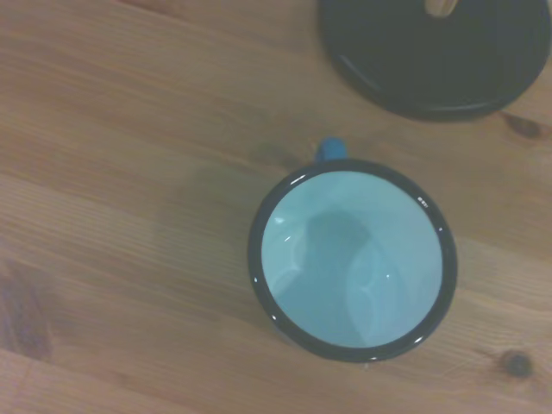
1. The mug seen at (351, 250) width? No need to be exact.
roughly 9 centimetres
2. i need the depth for the mug seen at (351, 250)
No need to be exact.
roughly 31 centimetres
